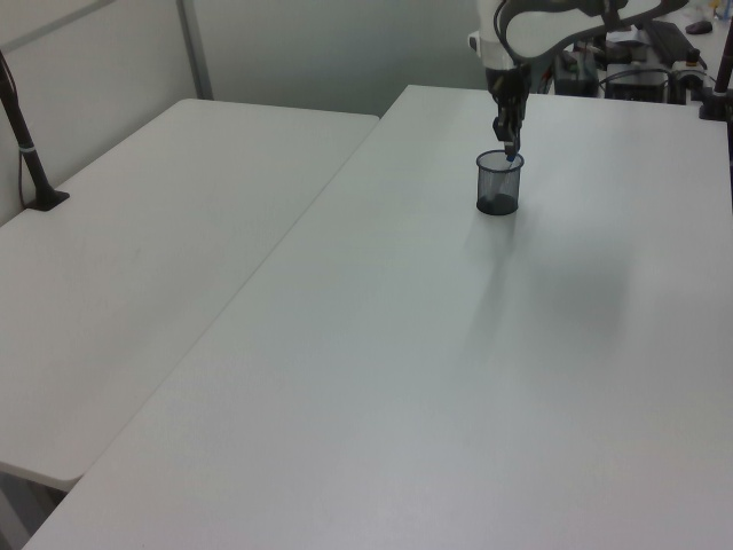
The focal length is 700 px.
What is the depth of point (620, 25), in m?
0.925
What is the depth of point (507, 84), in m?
1.155
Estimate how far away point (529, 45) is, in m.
0.982
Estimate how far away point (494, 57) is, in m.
1.125
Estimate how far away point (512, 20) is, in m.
0.978
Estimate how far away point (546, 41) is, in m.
0.971
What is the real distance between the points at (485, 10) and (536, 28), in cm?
14.5
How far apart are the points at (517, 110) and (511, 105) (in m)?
0.020
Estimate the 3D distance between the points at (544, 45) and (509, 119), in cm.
23.7
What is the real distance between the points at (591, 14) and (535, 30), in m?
0.076
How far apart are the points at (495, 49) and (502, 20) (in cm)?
11.4
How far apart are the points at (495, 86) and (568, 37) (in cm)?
21.7
